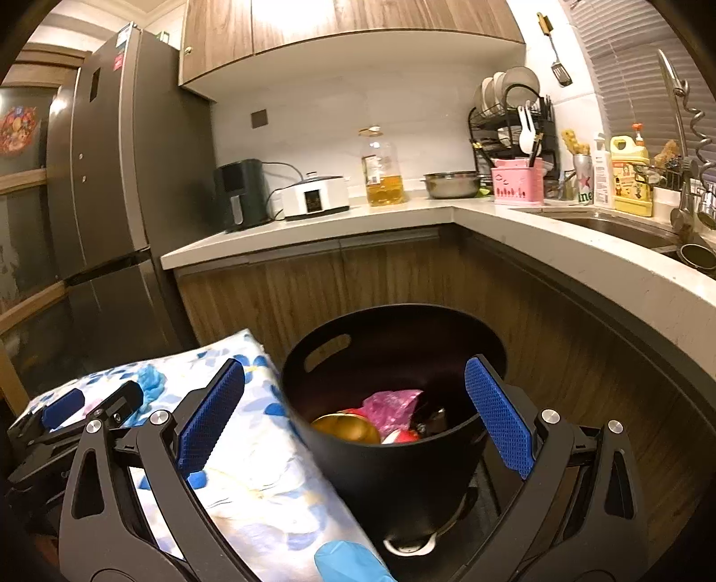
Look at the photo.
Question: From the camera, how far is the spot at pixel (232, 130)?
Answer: Roughly 45.3 inches.

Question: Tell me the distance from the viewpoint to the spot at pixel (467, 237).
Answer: Roughly 27.7 inches.

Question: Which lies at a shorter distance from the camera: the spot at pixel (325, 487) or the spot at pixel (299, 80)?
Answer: The spot at pixel (325, 487).

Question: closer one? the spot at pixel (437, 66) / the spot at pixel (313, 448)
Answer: The spot at pixel (313, 448).

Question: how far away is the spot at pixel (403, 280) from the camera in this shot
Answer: Roughly 32.1 inches.

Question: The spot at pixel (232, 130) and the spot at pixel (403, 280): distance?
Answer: Roughly 45.7 inches.

